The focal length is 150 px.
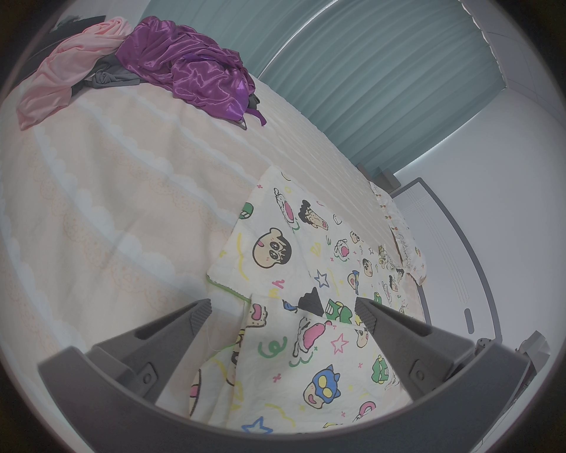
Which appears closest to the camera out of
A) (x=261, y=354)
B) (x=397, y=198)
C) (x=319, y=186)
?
(x=261, y=354)

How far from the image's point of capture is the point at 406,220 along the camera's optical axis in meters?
1.050

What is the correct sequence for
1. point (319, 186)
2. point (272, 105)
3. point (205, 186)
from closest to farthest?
point (205, 186) → point (319, 186) → point (272, 105)

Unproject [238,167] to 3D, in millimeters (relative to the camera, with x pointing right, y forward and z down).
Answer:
(-60, 198, -81)

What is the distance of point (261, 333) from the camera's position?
9.4cm

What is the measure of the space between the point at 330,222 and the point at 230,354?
243 millimetres

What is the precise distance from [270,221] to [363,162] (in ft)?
5.563

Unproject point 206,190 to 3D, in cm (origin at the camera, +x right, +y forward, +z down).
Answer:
(-7.8, 14.6, -3.7)

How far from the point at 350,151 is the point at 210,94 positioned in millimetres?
1531

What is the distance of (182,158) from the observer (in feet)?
0.469

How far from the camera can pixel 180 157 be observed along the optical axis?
142mm

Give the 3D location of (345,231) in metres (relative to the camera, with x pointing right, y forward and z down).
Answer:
(0.129, 0.299, 0.010)

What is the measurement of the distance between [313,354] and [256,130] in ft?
1.257

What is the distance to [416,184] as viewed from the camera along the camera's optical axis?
3.653 feet

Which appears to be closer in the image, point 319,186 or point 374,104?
point 319,186

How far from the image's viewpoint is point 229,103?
0.718ft

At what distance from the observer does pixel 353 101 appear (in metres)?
1.006

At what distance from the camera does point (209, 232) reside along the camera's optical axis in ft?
0.424

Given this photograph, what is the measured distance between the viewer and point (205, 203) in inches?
5.43

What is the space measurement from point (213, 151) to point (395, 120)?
168.5cm

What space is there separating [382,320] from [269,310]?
3.23 inches

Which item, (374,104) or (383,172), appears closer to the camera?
(374,104)

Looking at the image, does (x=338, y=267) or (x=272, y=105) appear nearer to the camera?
(x=338, y=267)
